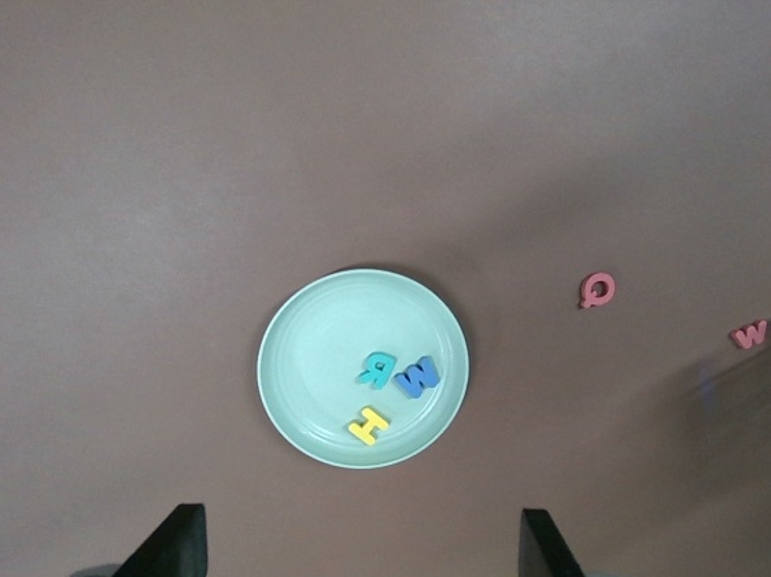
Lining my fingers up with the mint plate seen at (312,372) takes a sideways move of 7.4 cm left.
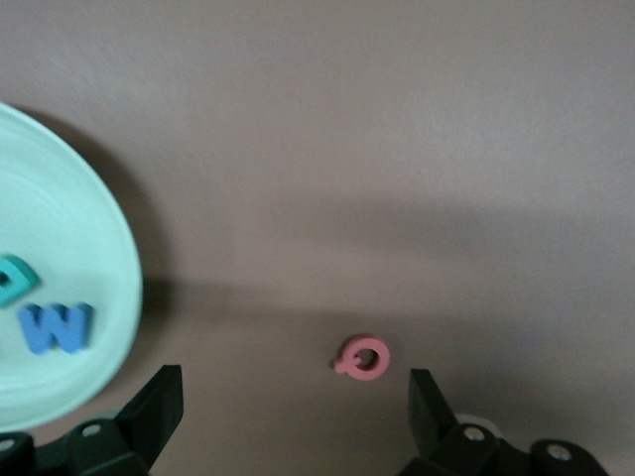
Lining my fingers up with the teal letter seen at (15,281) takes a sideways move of 17.1 cm left.
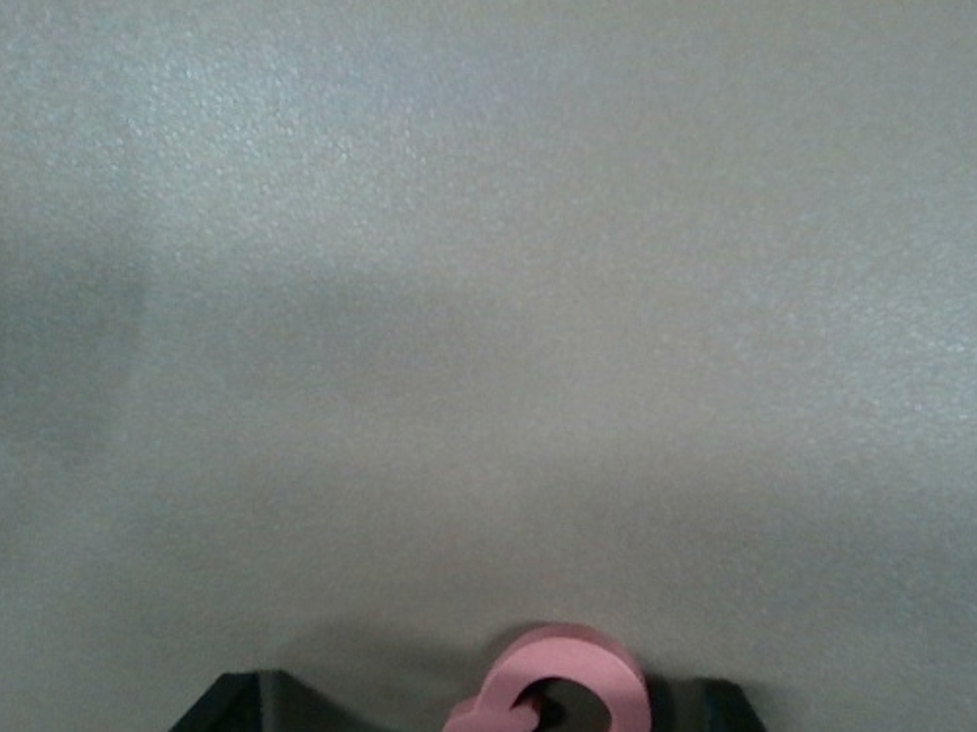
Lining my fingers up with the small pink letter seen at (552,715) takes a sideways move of 1.5 cm right.
